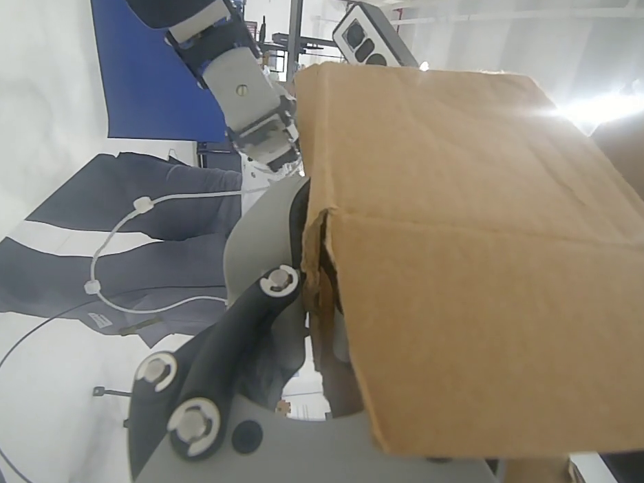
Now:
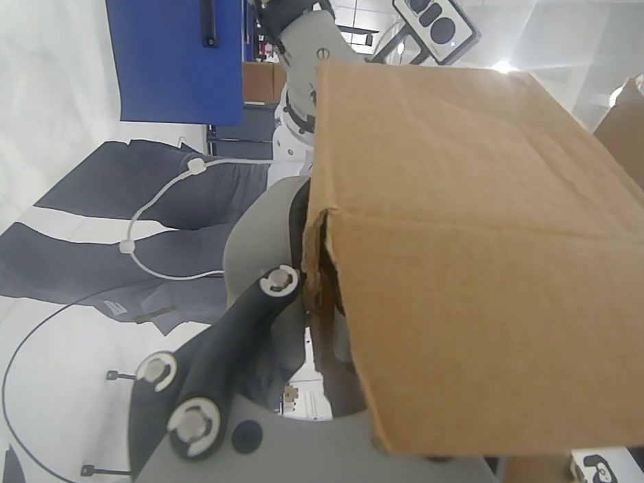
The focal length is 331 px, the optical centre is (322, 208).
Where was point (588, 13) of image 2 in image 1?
[570, 27]
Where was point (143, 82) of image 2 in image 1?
[130, 101]
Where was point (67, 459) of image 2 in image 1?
[53, 477]
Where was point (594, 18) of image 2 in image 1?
[576, 32]
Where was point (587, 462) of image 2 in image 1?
hidden
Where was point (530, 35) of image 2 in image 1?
[514, 49]
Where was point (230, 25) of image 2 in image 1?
hidden
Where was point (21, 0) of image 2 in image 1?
[10, 28]
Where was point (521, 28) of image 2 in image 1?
[506, 42]
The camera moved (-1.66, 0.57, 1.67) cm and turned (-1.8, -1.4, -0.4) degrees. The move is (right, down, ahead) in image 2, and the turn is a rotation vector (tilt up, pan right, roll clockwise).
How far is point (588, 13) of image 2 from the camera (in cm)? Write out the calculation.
In image 1: (570, 27)
Lens distortion: too large to triangulate
Estimated depth ≈ 457.2 cm
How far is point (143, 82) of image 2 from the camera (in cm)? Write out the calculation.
In image 1: (130, 101)
Lens distortion: small
With the camera's turn undone = (130, 101) rotated by (1.8, 1.4, 0.4) degrees = (139, 90)
Disparity in y = 90 − 82 = 8 px, too small to triangulate
Estimated depth ≈ 52.4 cm
